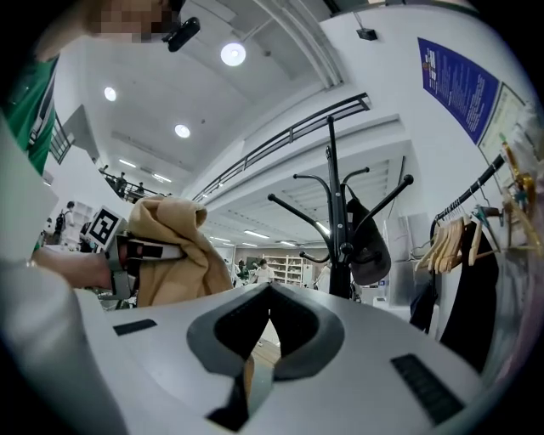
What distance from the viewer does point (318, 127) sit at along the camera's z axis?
1665 millimetres

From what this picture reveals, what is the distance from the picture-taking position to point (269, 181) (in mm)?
1729

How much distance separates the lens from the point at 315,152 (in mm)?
1341

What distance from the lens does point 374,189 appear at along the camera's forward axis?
75.91 inches

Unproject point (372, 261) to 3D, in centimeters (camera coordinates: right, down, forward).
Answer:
(28.3, 12.2, 29.7)

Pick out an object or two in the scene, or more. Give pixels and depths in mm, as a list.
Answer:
- rack [333,213]: 333 mm
- garment [195,276]: 198 mm

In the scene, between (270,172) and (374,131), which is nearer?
(374,131)

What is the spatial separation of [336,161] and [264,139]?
117.73 inches

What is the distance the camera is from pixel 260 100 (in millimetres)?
2803

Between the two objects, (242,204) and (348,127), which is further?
(242,204)

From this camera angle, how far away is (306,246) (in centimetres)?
520.4

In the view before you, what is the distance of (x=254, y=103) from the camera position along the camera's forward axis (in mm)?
2877

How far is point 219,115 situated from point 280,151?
10.779ft

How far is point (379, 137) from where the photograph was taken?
893 mm

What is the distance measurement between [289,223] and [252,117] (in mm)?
3362

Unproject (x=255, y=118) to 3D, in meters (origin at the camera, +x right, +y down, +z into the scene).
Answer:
(-0.466, -2.786, 3.047)

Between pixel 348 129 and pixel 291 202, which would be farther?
pixel 291 202

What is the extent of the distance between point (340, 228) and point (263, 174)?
170.7cm
